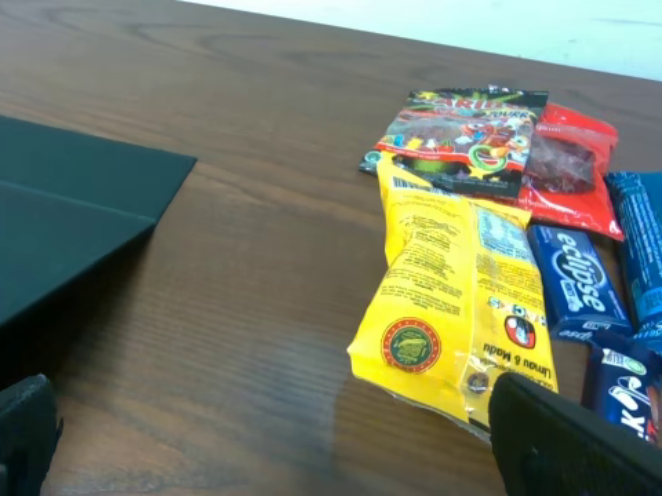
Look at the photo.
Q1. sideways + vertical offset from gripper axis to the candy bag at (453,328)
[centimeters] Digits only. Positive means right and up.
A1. 9.0, -5.6

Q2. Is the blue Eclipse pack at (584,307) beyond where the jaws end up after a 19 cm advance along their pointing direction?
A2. No.

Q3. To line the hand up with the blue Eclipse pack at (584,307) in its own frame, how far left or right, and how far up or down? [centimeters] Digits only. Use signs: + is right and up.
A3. 17.9, -6.5

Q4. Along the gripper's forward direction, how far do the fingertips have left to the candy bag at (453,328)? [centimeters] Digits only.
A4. 11.0

